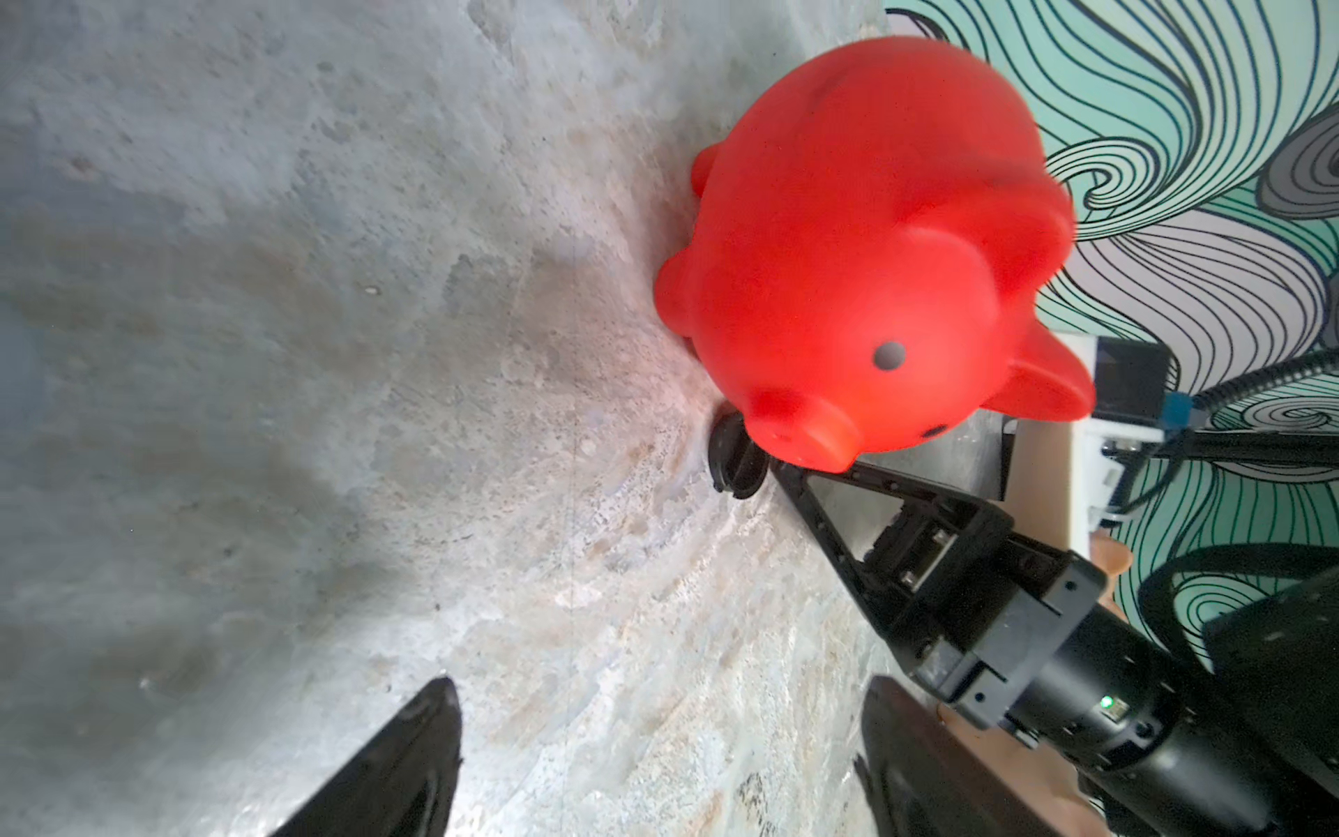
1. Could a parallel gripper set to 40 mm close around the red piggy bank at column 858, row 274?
No
